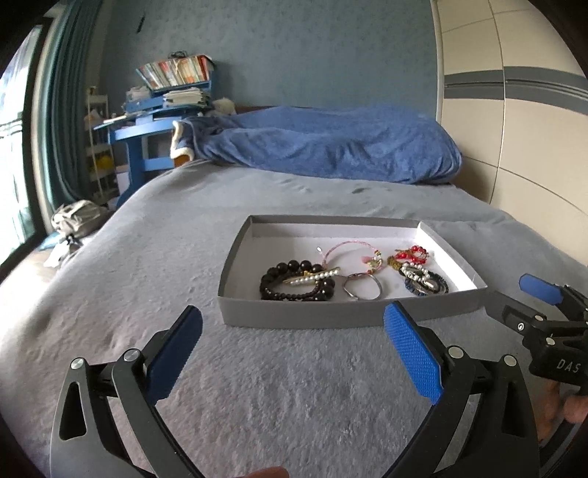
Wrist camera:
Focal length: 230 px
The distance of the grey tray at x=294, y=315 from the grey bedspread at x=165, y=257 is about 21 cm.
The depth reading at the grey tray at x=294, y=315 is 18 cm.
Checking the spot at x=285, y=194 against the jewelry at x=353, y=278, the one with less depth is the jewelry at x=353, y=278.
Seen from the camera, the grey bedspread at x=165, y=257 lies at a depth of 28 cm.
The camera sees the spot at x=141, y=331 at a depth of 17 cm.
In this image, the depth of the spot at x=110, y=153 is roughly 140 cm.
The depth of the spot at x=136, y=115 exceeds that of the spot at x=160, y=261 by 75 cm.
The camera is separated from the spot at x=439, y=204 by 61 cm.
